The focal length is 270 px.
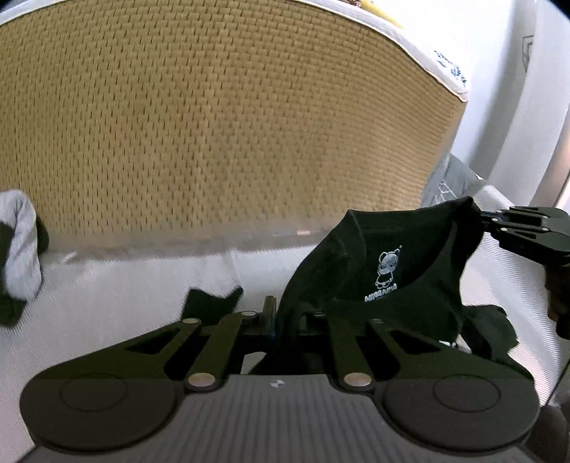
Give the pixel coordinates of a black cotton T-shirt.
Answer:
(385, 260)

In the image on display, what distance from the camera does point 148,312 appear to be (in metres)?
0.283

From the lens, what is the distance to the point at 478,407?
38 mm

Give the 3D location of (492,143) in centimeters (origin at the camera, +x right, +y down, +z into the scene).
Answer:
(75.4, -35.0, 70.3)

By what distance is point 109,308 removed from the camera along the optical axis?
267 mm

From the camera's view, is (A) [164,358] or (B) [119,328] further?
(B) [119,328]

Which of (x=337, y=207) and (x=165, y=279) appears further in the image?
(x=337, y=207)

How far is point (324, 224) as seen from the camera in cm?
46.5

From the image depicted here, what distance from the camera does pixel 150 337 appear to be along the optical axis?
76 millimetres

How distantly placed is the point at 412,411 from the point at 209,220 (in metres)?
0.368

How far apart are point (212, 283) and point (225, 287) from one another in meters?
0.019

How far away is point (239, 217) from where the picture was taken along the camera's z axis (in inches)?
15.55

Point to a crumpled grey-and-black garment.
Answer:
[20, 246]

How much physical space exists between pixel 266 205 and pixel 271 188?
0.094 feet

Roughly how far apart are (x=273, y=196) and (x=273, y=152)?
0.068 m

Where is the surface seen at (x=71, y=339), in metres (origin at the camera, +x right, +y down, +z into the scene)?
(-0.254, 0.119, 0.217)

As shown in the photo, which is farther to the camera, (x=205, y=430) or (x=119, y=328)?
(x=119, y=328)

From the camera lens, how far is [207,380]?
5.7cm

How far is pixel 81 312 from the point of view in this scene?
0.809ft
